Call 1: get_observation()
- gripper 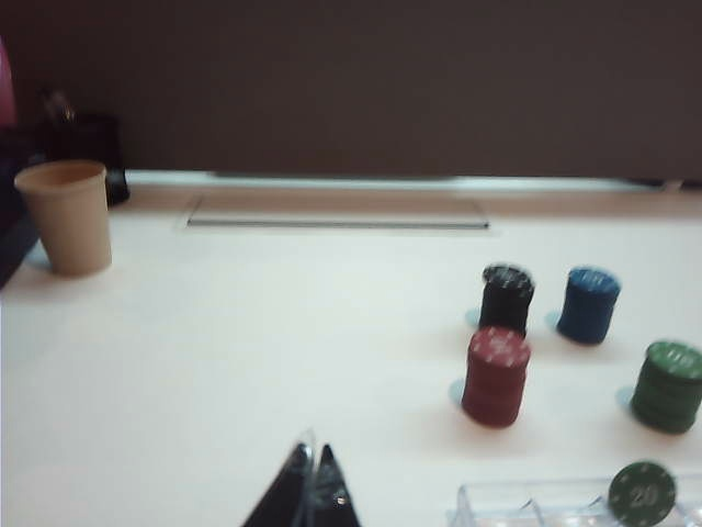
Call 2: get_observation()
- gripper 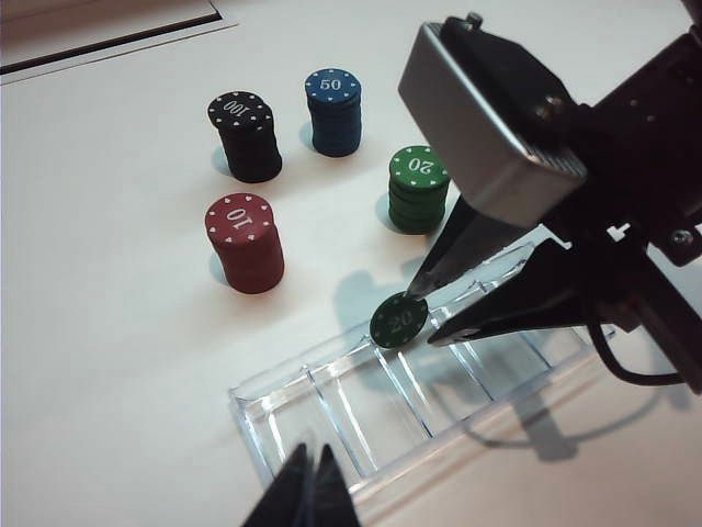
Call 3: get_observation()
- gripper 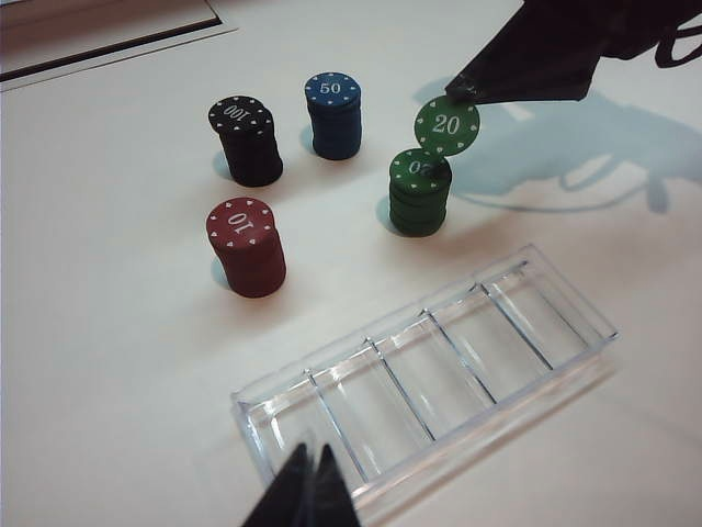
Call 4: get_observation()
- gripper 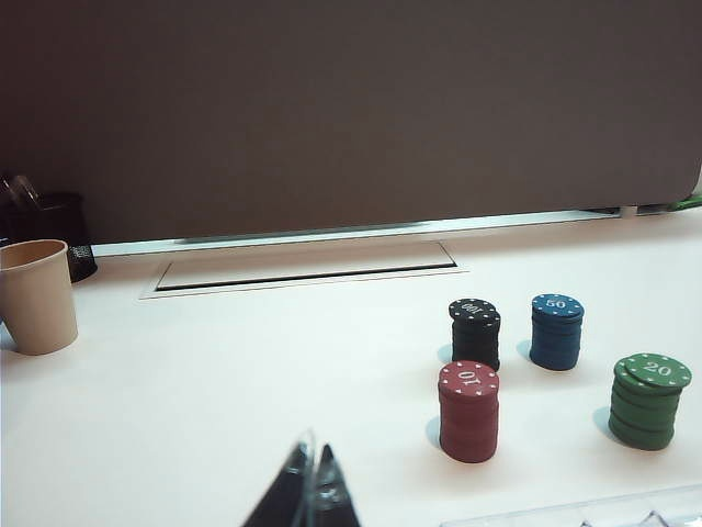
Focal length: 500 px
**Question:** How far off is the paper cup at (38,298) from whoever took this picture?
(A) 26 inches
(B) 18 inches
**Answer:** B

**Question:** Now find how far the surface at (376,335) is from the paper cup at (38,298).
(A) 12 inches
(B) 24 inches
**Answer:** A

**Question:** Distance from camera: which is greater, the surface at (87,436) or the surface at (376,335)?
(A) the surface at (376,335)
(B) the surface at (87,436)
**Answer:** A

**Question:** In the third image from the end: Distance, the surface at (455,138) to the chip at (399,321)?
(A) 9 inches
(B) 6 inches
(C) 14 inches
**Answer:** B

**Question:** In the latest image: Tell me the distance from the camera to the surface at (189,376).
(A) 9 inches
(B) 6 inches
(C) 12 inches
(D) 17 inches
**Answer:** D

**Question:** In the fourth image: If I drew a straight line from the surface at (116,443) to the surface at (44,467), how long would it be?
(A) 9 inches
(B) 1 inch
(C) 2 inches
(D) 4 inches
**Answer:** C

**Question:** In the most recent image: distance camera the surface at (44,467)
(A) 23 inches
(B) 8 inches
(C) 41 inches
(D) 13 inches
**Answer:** D

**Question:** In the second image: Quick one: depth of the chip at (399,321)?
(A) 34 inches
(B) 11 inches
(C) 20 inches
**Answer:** B

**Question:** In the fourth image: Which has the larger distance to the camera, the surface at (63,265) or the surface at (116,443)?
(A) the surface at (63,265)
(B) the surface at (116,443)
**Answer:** A

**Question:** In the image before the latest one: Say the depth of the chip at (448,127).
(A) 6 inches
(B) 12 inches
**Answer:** B

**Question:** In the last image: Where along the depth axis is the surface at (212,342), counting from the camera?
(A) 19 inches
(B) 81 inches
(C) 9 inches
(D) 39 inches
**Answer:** A

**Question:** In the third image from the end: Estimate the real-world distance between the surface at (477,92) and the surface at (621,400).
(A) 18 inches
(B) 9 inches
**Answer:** B

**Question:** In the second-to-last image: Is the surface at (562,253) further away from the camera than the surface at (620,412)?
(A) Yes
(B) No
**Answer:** A

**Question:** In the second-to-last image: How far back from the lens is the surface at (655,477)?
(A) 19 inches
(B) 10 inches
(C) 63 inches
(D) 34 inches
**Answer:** B

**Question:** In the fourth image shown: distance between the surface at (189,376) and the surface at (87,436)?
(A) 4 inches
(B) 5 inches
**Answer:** A

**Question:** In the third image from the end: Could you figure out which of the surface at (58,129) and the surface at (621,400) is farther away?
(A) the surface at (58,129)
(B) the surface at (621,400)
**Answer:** A

